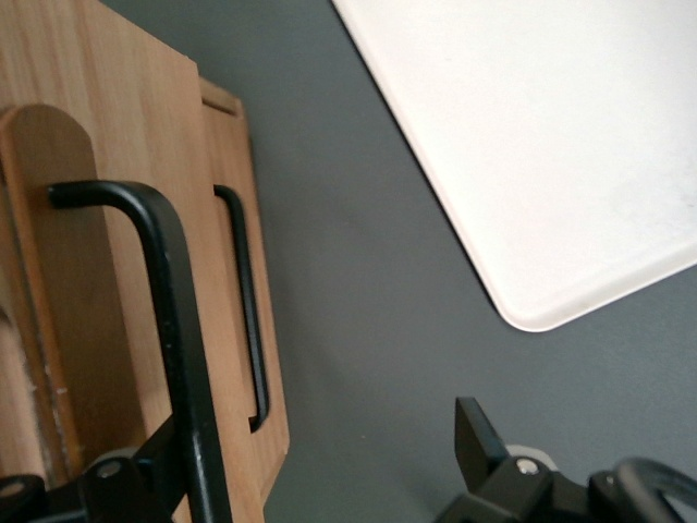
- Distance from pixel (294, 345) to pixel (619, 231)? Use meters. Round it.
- 0.31 m
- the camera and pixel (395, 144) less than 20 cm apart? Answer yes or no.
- no
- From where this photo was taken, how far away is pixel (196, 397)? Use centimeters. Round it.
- 12 cm
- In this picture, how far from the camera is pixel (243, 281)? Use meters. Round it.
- 0.27 m
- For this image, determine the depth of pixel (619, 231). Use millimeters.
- 359 mm
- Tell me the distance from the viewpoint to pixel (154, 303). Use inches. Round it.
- 5 in
